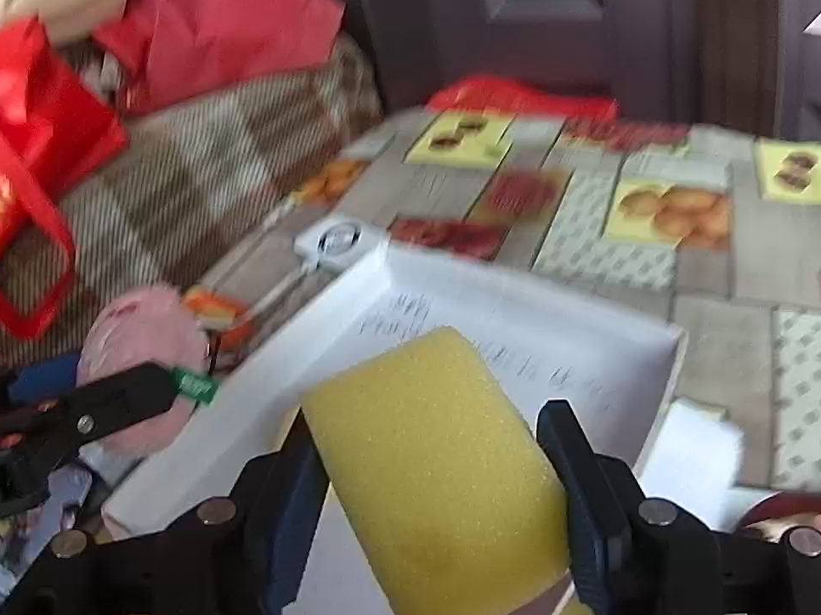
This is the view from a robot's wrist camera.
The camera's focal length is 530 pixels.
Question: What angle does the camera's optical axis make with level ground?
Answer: 42 degrees.

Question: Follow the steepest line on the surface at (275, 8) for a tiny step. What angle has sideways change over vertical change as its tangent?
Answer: 22 degrees.

